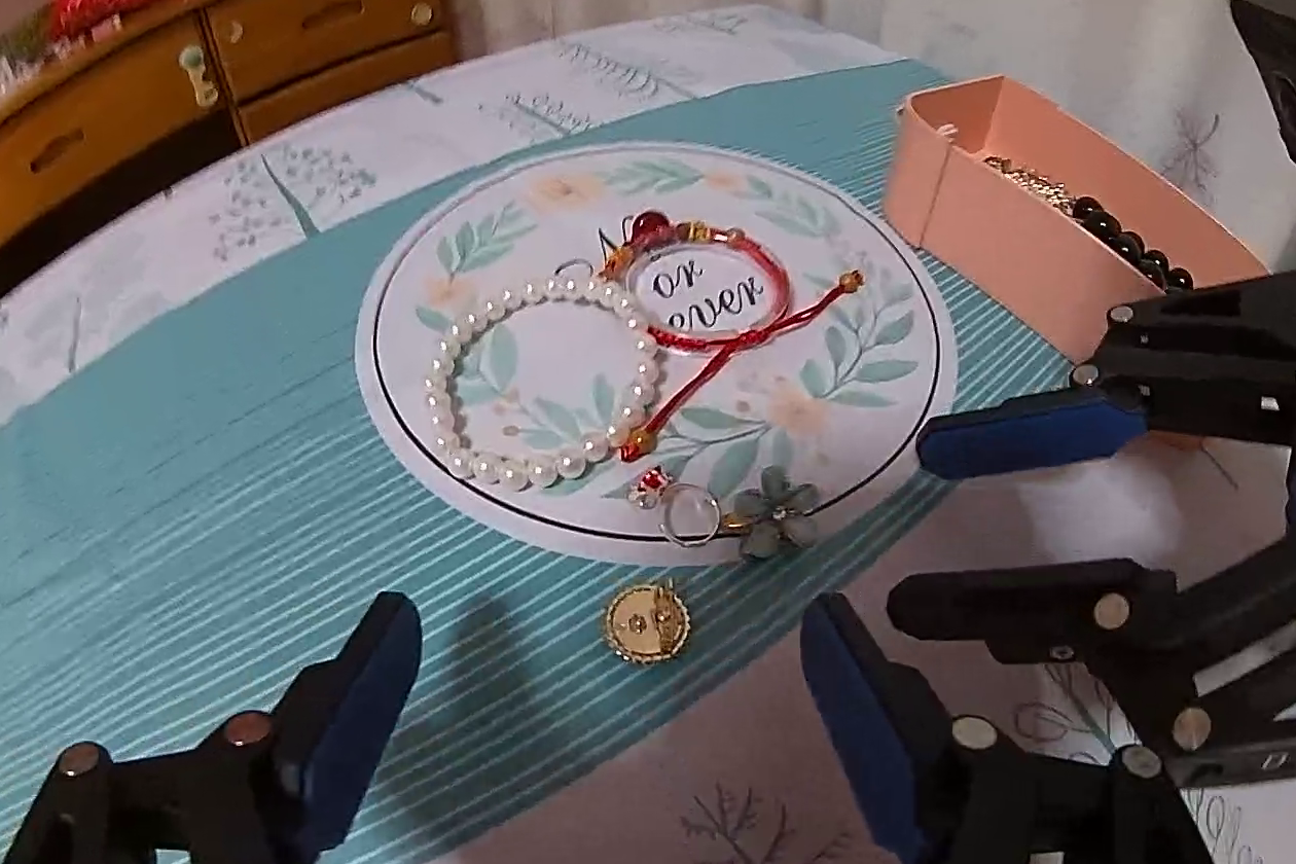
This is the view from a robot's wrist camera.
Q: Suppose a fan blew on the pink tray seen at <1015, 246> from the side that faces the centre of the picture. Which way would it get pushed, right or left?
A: Right.
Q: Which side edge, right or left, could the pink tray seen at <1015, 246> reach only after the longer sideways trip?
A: Left.
